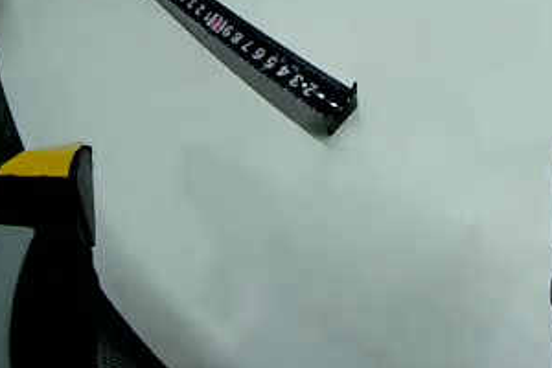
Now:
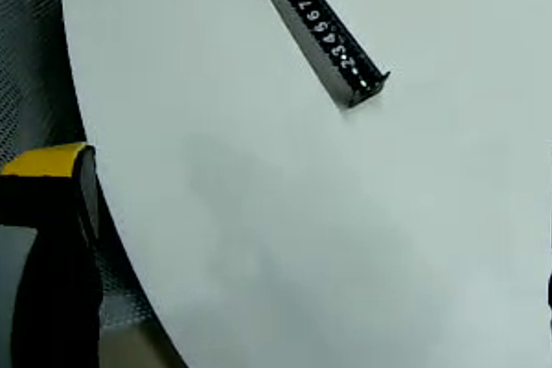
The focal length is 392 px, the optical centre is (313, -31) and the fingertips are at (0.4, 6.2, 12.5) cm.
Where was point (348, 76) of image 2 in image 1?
[315, 103]
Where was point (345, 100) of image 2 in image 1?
[321, 129]
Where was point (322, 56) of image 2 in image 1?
[281, 91]
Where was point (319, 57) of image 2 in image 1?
[278, 93]
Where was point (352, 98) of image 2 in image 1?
[327, 125]
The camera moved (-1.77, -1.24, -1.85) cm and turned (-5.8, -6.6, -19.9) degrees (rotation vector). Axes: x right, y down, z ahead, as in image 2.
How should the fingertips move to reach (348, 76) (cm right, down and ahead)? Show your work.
Match in image 1: (315, 103)
Lens distortion: too large to triangulate
Depth: about 21.7 cm
Right of the camera: about 2.0 cm
Down from the camera: about 6.1 cm
Offset = (right, down, depth) - fingertips = (2.0, 6.1, 21.7) - (0.4, 6.2, 12.5) = (1.6, -0.1, 9.2) cm
Would the fingertips close on that exact spot? no
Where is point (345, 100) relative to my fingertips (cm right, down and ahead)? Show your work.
Match in image 1: (321, 129)
Lens distortion: too large to triangulate
Depth: about 22.1 cm
Right of the camera: about 1.9 cm
Down from the camera: about 7.7 cm
Offset = (right, down, depth) - fingertips = (1.9, 7.7, 22.1) - (0.4, 6.2, 12.5) = (1.5, 1.5, 9.6) cm
Would the fingertips close on that exact spot? no
